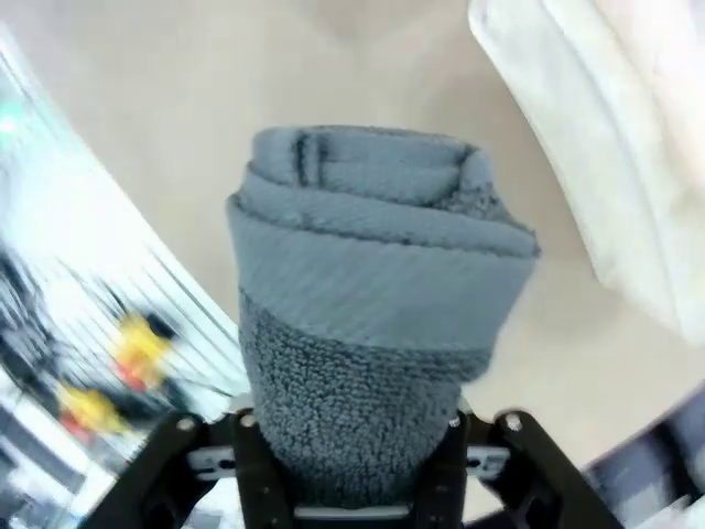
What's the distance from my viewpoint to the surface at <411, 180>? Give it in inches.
Looks like 3in.
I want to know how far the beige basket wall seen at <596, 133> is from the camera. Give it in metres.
0.20m.
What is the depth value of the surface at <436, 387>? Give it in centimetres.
Estimated at 8cm.
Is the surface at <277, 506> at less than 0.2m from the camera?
Yes.
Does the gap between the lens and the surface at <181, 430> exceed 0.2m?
No.
